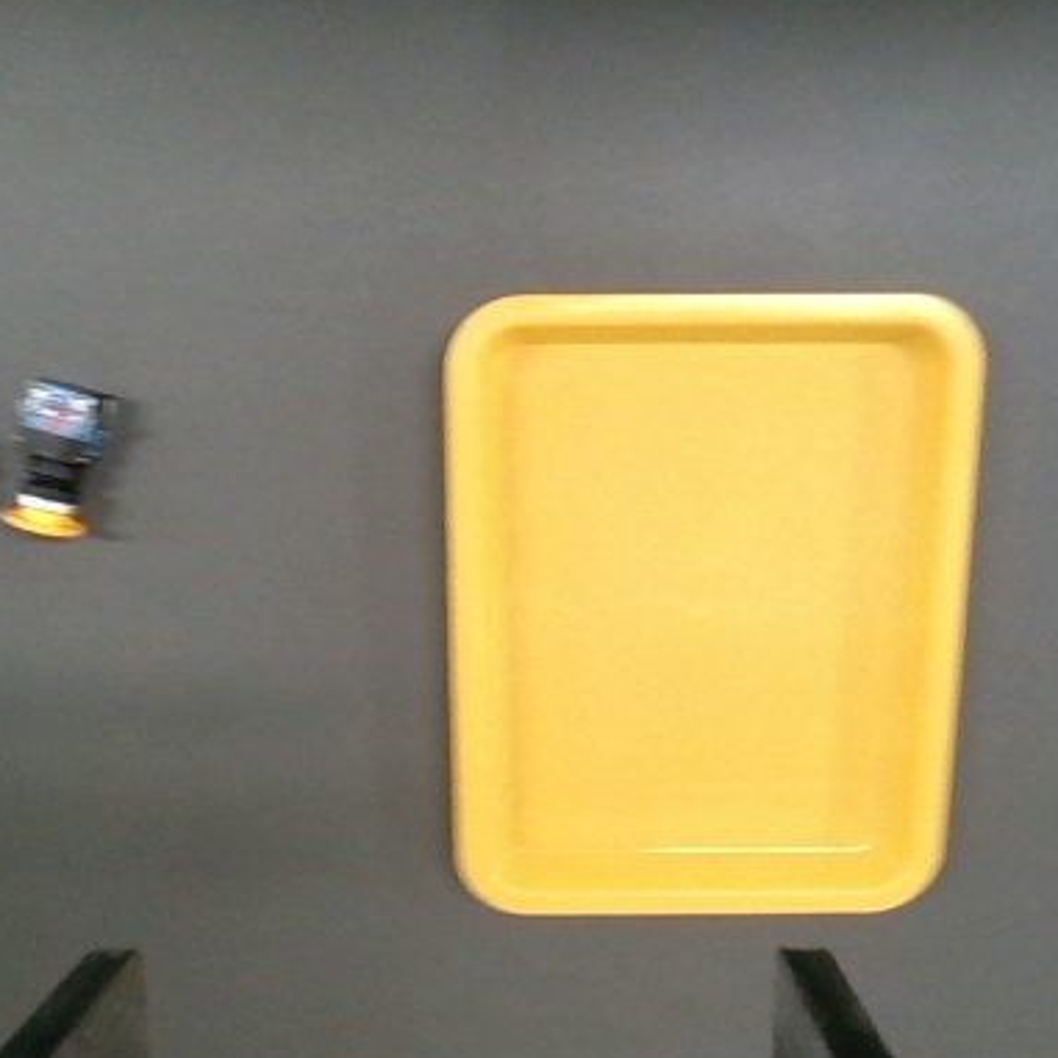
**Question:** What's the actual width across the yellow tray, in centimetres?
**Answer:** 27.0 cm

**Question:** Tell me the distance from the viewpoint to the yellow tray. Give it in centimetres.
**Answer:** 57.3 cm

